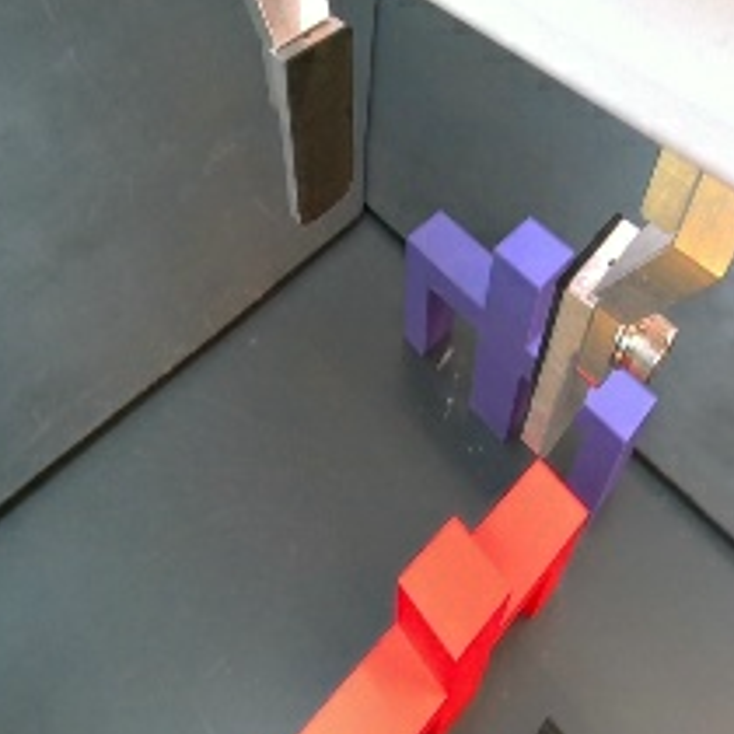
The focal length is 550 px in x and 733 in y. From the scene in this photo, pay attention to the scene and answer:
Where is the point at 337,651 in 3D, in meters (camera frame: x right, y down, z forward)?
(-0.016, 0.113, 0.284)

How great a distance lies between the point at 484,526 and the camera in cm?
24.3

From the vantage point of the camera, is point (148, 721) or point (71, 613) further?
point (71, 613)

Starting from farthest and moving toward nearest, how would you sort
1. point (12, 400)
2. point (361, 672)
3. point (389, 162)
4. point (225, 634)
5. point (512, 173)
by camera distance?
point (389, 162) > point (512, 173) > point (12, 400) > point (225, 634) > point (361, 672)

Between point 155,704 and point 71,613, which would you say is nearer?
point 155,704

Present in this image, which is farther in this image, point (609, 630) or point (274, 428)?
point (274, 428)

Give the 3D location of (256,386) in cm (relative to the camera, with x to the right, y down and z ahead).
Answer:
(-7.4, 1.0, 37.2)

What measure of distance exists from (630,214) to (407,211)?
0.534 feet

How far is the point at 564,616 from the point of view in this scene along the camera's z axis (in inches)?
11.41

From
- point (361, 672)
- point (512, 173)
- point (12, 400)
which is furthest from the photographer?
point (512, 173)

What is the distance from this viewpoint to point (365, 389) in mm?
369

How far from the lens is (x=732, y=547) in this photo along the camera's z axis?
1.007 feet

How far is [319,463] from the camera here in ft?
1.120

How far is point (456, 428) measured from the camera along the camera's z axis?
35.3 cm

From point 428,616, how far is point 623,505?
18.8cm

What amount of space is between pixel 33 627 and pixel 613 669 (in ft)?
1.016

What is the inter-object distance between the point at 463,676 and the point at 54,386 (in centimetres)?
27.0

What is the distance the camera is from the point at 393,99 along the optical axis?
1.446 ft

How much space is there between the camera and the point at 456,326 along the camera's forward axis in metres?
0.396

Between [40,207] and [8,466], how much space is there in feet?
0.378

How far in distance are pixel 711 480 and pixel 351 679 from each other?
230mm

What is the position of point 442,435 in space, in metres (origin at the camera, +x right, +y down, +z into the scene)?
(0.049, 0.033, 0.350)

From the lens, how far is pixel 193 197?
1.241ft
